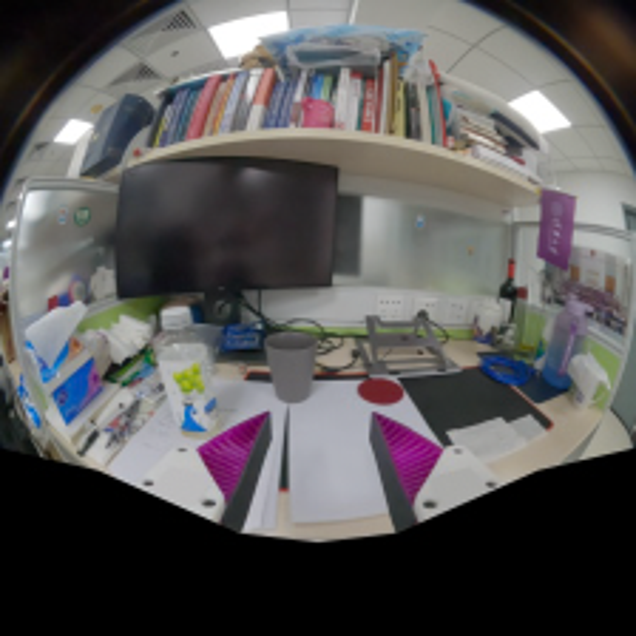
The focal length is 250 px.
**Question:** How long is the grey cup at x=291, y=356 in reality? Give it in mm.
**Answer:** 119mm.

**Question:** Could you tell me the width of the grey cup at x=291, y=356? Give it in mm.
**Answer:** 66mm.

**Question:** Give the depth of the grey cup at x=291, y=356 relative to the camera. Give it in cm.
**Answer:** 35.7cm.

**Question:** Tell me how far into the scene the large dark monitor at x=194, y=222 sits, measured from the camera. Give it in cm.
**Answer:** 47.4cm.

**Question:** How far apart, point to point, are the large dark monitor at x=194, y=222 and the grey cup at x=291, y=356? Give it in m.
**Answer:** 0.376m.

